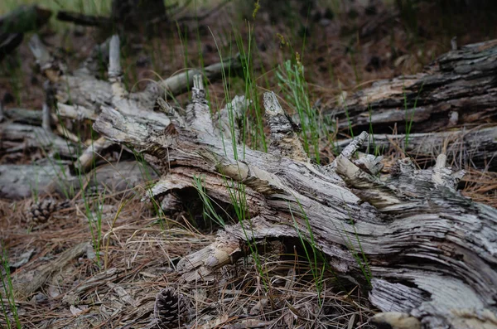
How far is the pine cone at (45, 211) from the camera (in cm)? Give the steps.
Edges: (24, 214), (70, 206)
Real size ≈ 28.9 cm
Size in pixels = √((70 - 24)² + (214 - 206)²) = 47 px
Focal length ≈ 440 px
Depth = focal length × real size / size in pixels = 440 × 28.9 / 47 = 270.6 cm
